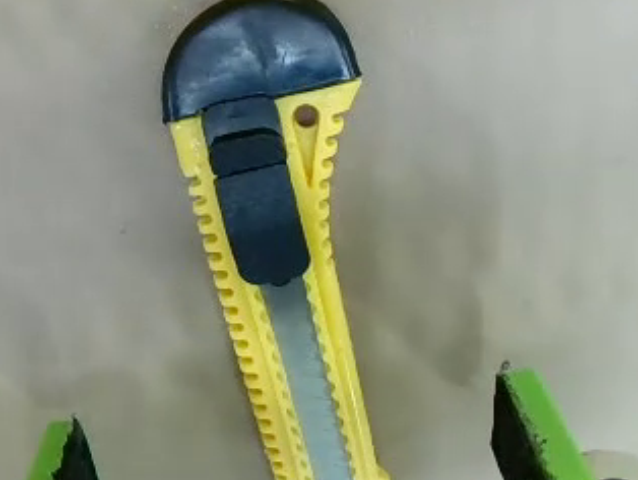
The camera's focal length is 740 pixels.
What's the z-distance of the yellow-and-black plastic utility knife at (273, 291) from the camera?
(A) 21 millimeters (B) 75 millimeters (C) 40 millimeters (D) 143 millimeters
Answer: D
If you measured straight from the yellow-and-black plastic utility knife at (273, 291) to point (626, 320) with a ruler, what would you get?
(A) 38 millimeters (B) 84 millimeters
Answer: B
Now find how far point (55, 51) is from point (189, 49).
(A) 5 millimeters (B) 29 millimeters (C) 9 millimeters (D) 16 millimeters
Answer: B
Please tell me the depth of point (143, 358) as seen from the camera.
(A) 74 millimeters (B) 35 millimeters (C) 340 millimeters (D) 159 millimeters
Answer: D
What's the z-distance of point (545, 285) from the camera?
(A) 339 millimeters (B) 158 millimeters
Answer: B
